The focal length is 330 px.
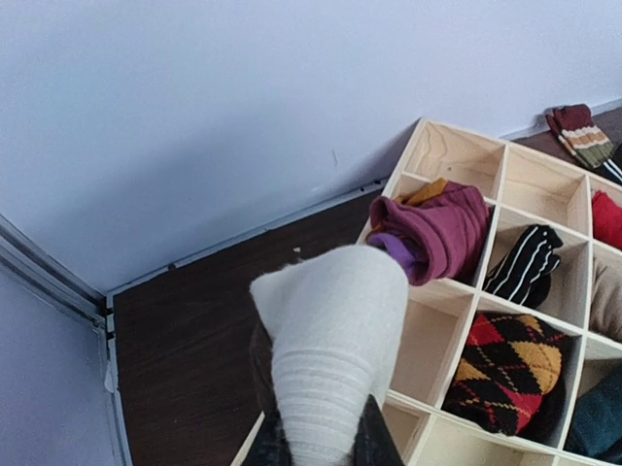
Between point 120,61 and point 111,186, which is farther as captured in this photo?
point 111,186

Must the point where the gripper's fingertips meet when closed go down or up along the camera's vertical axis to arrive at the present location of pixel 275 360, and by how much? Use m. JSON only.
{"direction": "up", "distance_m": 0.021}

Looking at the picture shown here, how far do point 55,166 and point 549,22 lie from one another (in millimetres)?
496

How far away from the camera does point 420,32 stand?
225mm

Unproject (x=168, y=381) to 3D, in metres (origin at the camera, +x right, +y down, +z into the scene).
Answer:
(-0.128, 0.117, 0.240)

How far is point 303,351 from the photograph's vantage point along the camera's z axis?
8.0cm

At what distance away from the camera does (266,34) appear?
191 millimetres

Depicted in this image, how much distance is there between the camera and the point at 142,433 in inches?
8.44

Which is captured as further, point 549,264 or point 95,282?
point 95,282

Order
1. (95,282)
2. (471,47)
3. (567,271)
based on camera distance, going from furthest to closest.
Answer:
(95,282), (471,47), (567,271)

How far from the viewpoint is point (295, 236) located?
0.304 metres

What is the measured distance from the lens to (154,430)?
21.6 centimetres

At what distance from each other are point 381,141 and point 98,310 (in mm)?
359

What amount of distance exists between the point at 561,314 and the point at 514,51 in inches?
10.46

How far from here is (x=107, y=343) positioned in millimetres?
290

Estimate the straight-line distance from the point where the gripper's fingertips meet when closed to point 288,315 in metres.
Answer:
0.033

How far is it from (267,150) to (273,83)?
0.062 m

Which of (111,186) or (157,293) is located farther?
(157,293)

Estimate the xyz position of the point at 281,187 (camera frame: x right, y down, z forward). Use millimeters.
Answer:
(-37, -52, 307)

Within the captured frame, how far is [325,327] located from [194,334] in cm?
21.6

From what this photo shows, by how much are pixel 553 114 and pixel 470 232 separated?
0.937 ft

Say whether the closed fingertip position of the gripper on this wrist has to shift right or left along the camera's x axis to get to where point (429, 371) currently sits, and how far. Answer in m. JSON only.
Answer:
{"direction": "right", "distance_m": 0.079}

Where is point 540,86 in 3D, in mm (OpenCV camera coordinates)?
(277, -196, 314)

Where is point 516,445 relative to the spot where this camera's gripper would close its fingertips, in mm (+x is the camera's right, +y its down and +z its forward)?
(115, 68, 51)

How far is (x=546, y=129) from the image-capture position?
13.64 inches

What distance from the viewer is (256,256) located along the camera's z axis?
0.975 ft

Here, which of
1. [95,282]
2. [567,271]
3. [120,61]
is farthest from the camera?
[95,282]
